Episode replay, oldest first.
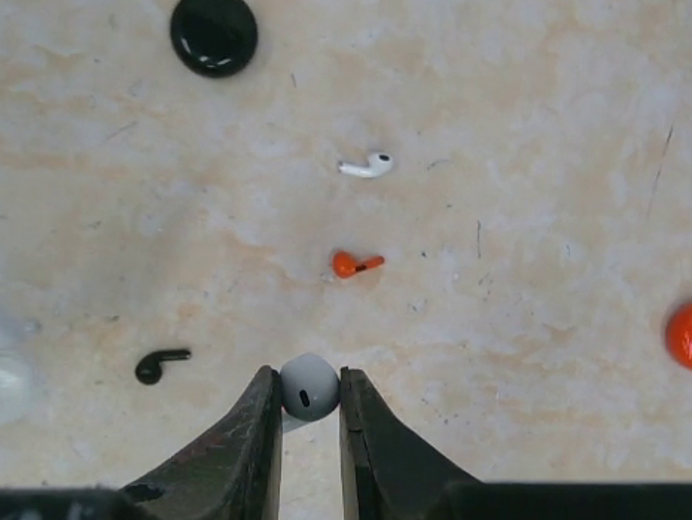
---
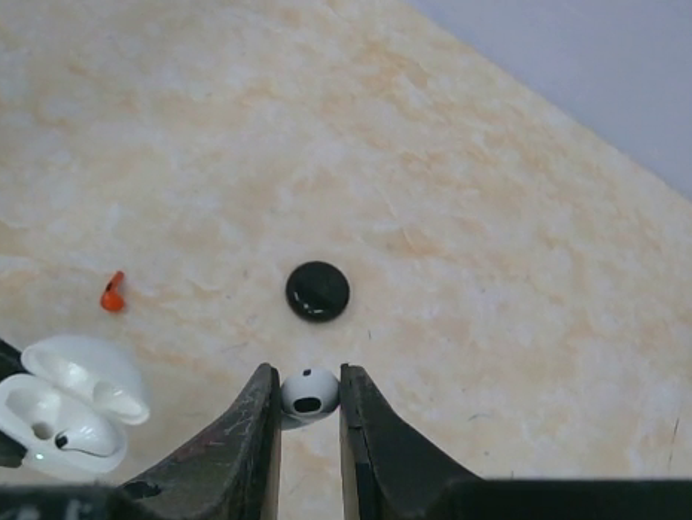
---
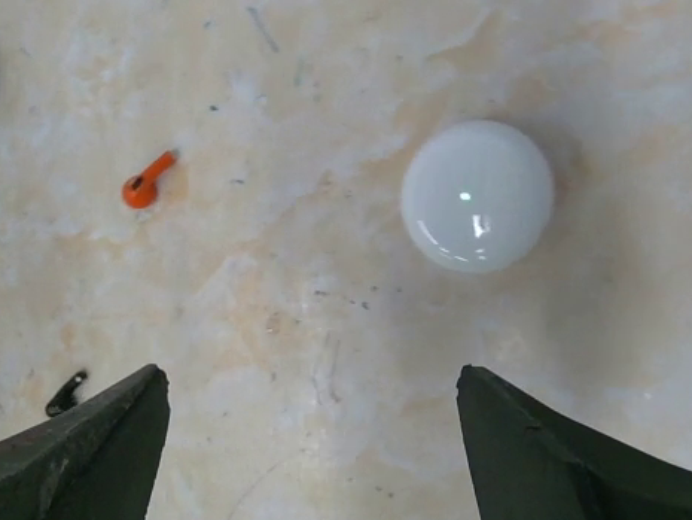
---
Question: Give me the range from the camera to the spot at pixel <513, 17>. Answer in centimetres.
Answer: roughly 19.9 centimetres

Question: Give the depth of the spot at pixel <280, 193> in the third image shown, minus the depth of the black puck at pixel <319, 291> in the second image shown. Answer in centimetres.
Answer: -19.3 centimetres

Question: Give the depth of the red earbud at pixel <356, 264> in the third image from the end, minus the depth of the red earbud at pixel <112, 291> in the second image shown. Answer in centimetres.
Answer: -5.6 centimetres

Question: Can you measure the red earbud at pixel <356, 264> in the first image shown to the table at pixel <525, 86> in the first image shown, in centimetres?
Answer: roughly 16.6 centimetres

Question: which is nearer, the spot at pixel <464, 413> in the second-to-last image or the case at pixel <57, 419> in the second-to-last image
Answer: the case at pixel <57, 419> in the second-to-last image

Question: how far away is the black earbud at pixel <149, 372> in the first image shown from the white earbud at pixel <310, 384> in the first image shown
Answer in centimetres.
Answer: roughly 21.8 centimetres

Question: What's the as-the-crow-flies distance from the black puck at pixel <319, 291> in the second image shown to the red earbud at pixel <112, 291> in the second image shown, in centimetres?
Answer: roughly 14.7 centimetres

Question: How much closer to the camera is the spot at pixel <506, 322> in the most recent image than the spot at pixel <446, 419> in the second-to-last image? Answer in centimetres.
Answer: 22.7 centimetres

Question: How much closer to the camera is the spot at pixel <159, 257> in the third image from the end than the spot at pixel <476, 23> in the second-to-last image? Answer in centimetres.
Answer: 28.1 centimetres

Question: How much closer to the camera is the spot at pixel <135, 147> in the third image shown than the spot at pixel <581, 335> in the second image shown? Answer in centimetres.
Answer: 21.6 centimetres

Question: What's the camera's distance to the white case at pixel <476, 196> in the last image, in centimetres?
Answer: roughly 18.6 centimetres

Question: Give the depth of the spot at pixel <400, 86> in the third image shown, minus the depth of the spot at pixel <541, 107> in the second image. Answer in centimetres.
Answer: -39.7 centimetres

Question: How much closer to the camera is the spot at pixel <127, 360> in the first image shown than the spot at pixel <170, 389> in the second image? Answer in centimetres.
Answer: 6.6 centimetres

